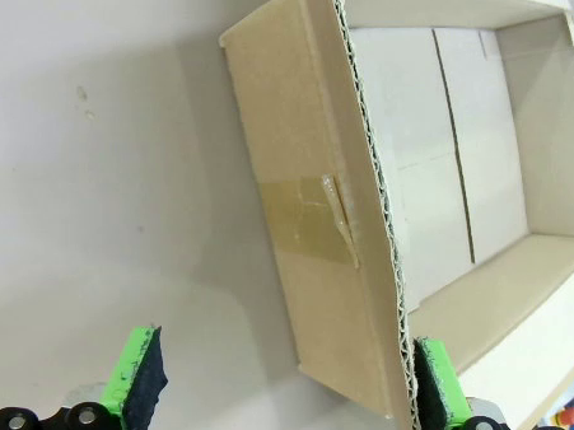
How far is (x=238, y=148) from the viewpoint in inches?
12.46

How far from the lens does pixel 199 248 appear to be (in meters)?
0.297

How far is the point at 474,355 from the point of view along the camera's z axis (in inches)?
11.01

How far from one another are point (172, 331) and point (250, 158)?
0.427ft

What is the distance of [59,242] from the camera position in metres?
0.250

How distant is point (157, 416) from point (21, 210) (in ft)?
0.516

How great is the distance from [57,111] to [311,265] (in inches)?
7.25

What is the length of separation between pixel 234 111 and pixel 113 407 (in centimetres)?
25.2

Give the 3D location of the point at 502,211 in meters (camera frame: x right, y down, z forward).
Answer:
(0.226, -0.006, 0.448)

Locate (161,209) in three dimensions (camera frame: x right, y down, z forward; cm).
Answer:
(-8.0, -0.4, 28.5)

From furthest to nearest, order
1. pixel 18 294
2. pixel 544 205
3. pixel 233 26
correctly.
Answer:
pixel 544 205, pixel 233 26, pixel 18 294

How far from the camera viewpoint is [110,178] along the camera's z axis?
0.883 feet

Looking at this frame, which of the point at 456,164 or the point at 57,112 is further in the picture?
the point at 456,164

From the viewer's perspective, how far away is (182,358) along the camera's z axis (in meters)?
0.286

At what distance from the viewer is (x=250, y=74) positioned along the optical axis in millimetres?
289

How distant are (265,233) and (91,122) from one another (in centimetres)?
14.1

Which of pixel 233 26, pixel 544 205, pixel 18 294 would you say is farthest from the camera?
pixel 544 205

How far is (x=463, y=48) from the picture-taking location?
43.0 centimetres

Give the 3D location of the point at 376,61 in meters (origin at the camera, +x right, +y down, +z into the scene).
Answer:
(0.073, -0.127, 0.360)

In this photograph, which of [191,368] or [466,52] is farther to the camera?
[466,52]

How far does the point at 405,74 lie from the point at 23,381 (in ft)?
1.224

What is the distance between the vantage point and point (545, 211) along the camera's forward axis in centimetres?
46.4

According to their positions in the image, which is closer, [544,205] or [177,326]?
[177,326]
